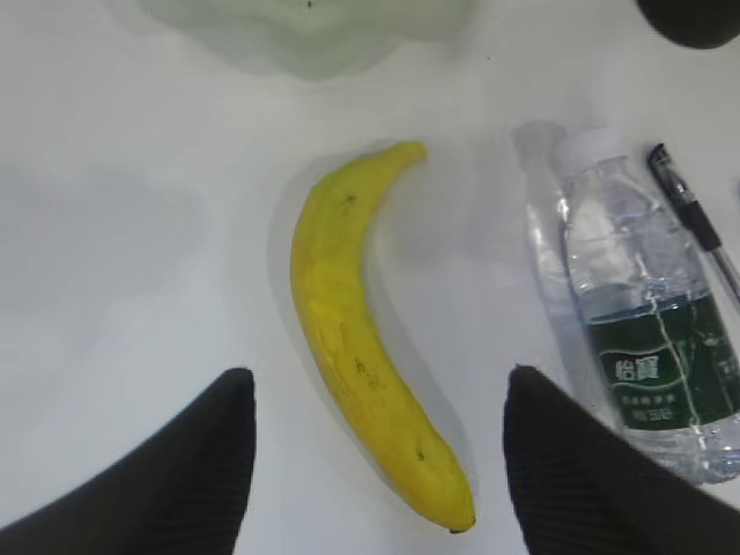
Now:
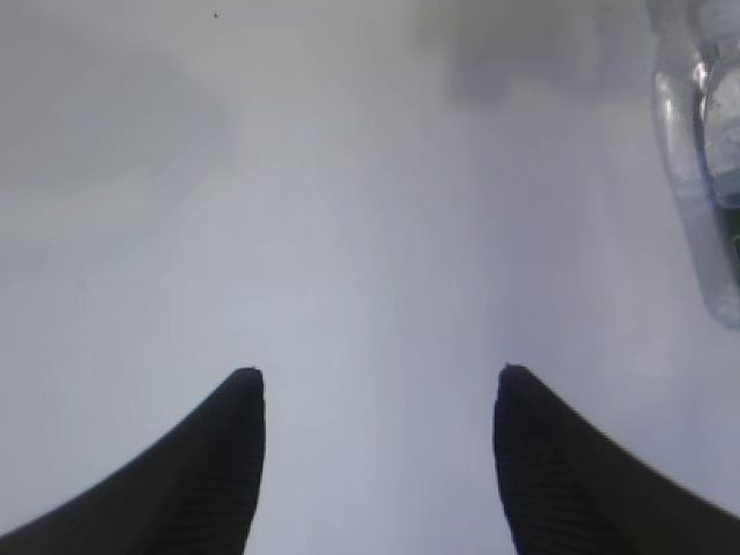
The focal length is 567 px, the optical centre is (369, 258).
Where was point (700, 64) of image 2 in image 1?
[562, 199]
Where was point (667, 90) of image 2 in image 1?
[536, 219]
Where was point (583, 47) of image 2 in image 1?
[463, 176]
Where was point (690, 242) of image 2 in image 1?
[564, 357]
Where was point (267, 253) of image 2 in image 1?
[146, 348]
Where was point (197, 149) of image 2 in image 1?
[85, 236]
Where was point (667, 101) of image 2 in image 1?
[536, 228]
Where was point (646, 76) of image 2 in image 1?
[518, 206]
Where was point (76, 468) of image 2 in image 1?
out of view
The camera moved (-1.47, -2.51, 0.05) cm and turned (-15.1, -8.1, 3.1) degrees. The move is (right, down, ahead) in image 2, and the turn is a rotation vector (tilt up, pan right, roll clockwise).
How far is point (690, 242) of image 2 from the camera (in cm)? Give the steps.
Match in image 1: (564, 357)
Lens distortion: small
Without the rotation = (564, 357) rotated by (15.1, 8.1, -3.1) degrees = (658, 194)
Disparity in y = 194 - 242 = -48 px
Pixels from centre = 194 - 258 = -64 px
Depth = (focal length × move down - pixels from centre × move ahead) / disparity = (567 × (-2.51) - (-64) × 0.05) / (-48) = (-1423.17 - (-3.2)) / (-48) = -1419.97 / (-48) = 29.6 cm
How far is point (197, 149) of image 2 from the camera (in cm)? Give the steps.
Match in image 1: (85, 236)
Lens distortion: small
Without the rotation = (85, 236) rotated by (15.1, 8.1, -3.1) degrees = (165, 100)
Disparity in y = 100 - 149 = -49 px
Pixels from centre = 100 - 258 = -158 px
Depth = (focal length × move down - pixels from centre × move ahead) / disparity = (567 × (-2.51) - (-158) × 0.05) / (-49) = (-1423.17 - (-7.9)) / (-49) = -1415.27 / (-49) = 28.9 cm
